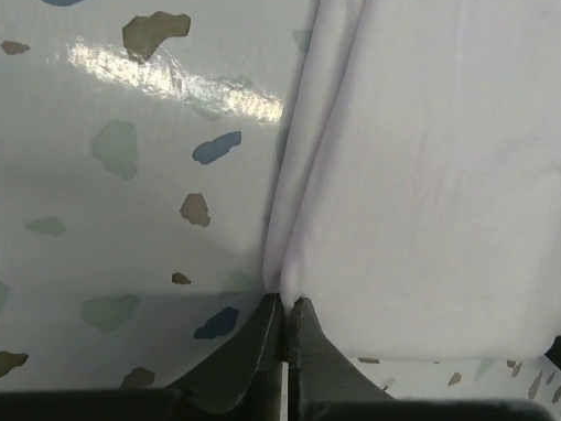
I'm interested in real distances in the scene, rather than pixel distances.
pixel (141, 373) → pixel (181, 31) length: 3.9 inches.
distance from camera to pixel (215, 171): 5.2 inches.
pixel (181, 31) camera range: 4.7 inches.
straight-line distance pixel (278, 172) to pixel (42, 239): 2.7 inches.
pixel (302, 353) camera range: 3.7 inches.
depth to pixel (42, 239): 4.5 inches.
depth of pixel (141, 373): 5.2 inches.
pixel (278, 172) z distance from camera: 5.6 inches.
